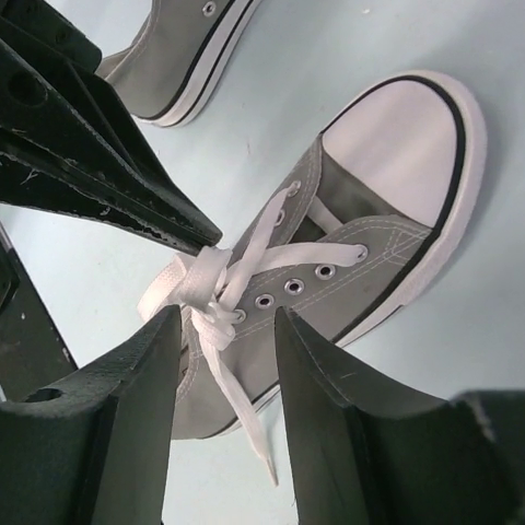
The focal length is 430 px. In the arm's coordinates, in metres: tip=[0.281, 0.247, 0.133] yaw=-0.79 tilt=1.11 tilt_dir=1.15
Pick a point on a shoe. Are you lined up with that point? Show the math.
Shoe: pixel (165, 77)
Where the gripper would land if it went straight down: (321, 311)
Gap right in the image ≈ -0.098 m
Gap up in the image ≈ 0.152 m
Image right, in the arm's axes = (cos(yaw), sin(yaw)) = (cos(-0.79), sin(-0.79)) = (0.704, -0.710)
Image up, in the arm's axes = (-sin(yaw), cos(yaw)) = (0.710, 0.704)
Move = gap right × image right + gap up × image up = -0.098 × (0.704, -0.710) + 0.152 × (0.710, 0.704) = (0.039, 0.177) m
Target = tip + move = (0.281, 0.247) + (0.039, 0.177) = (0.320, 0.424) m
Distance to move = √(0.039² + 0.177²) = 0.181 m
Lined up (within 0.02 m)? 0.181 ≥ 0.02, so no
